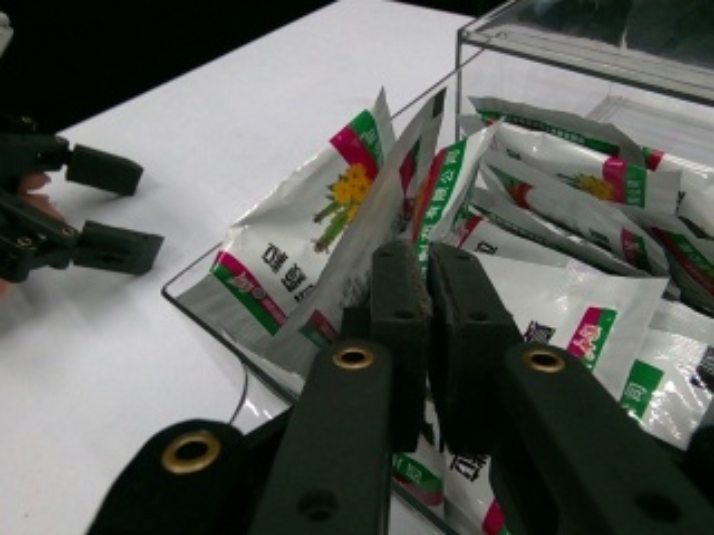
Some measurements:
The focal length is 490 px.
The distance between the lens and the sachet located at 375,212 is 14 cm.
Between point 384,351 and point 128,279, the one that lies farther from the camera is point 128,279.
From the look of it, point 512,128 is 18 cm from the camera.
